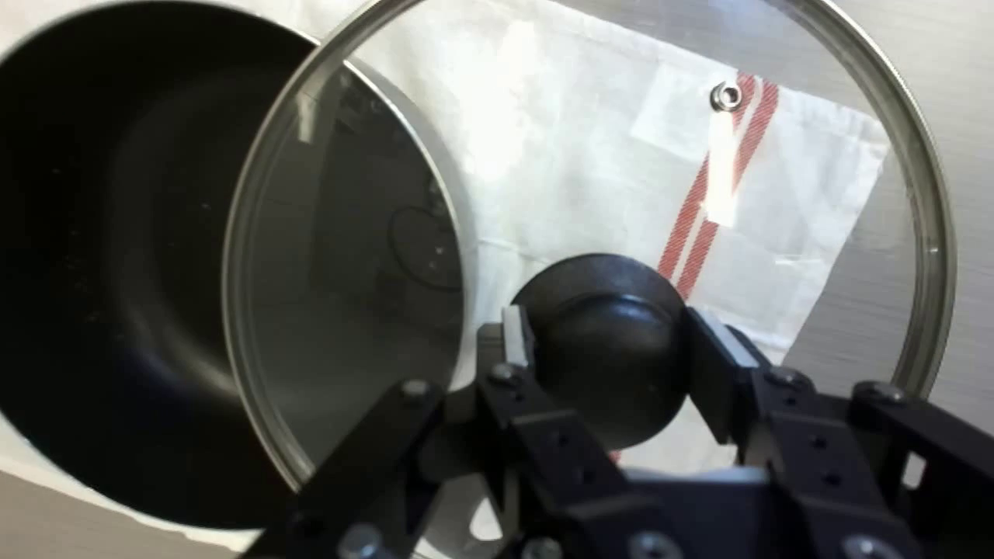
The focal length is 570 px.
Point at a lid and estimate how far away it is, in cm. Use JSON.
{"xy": [685, 134], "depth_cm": 33.6}
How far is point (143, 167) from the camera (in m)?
0.348
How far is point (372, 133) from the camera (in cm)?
20.9
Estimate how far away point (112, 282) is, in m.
0.355
